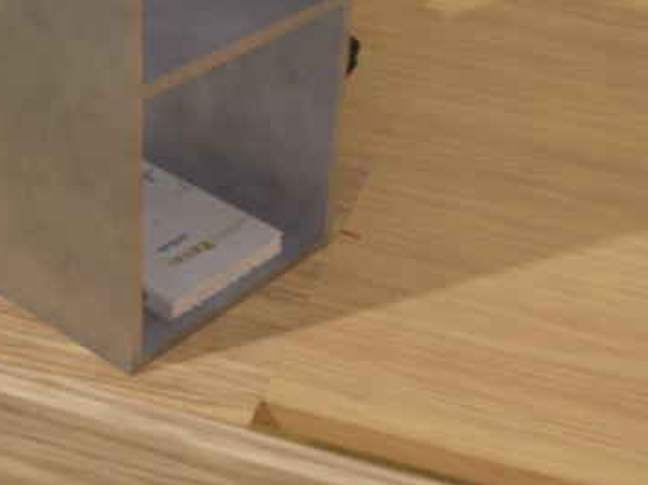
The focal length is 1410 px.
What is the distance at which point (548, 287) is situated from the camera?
125.2 centimetres

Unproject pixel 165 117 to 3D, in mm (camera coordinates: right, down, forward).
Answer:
(-152, -119, 1339)

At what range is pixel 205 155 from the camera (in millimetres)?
1325

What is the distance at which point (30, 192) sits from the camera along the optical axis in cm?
109.6

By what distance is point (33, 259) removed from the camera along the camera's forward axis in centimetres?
113.2

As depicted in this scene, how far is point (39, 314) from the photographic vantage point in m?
1.16

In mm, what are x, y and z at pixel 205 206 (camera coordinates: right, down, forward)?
(-106, -32, 1262)

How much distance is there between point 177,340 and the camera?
1.15m

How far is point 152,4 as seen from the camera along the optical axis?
42.76 inches

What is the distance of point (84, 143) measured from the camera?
1025 millimetres

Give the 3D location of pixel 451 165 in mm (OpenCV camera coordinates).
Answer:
(129, -78, 1414)

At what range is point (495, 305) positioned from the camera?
1224 mm
